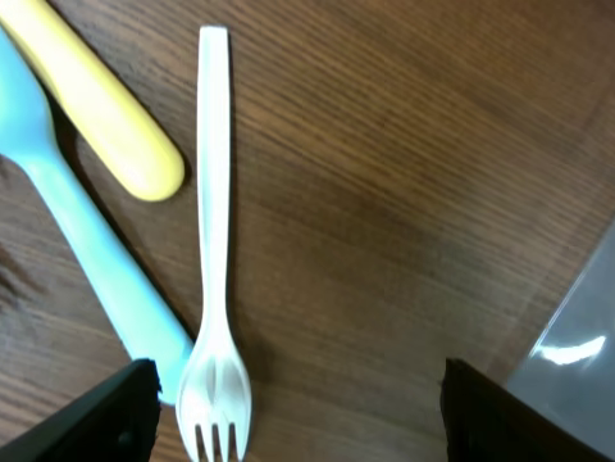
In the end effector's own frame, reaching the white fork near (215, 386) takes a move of 1.2 inches left, 1.7 inches down and 1.5 inches forward.
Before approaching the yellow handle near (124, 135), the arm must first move 2.3 inches left and 1.6 inches up.
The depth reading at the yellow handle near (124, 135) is 5.3 inches.
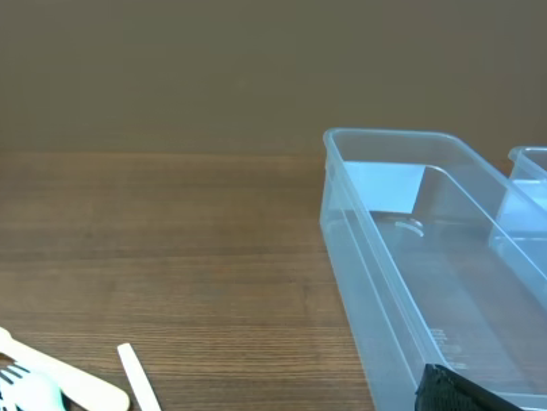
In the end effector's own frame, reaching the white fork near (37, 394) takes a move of 4.1 inches left, 5.3 inches down and 4.9 inches forward.
